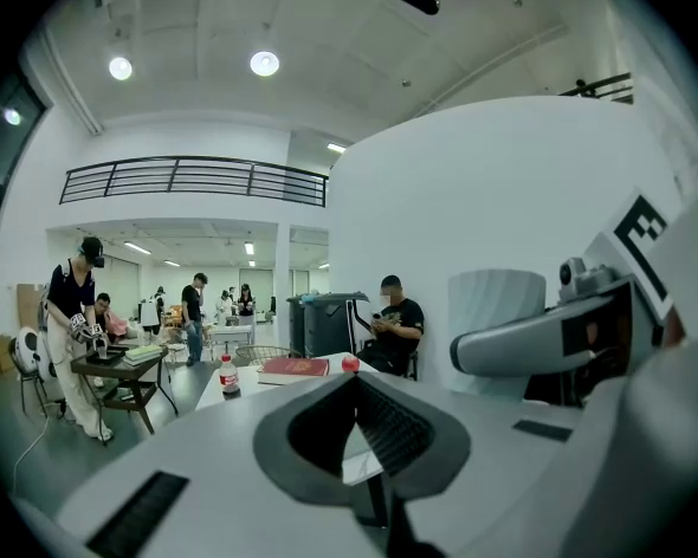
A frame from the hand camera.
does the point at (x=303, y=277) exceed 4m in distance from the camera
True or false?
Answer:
true
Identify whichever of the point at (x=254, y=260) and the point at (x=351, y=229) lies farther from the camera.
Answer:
The point at (x=254, y=260), by depth.
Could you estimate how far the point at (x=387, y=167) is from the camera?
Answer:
Roughly 1.98m from the viewpoint.
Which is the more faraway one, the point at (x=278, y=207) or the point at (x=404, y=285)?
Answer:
The point at (x=278, y=207) is further away.
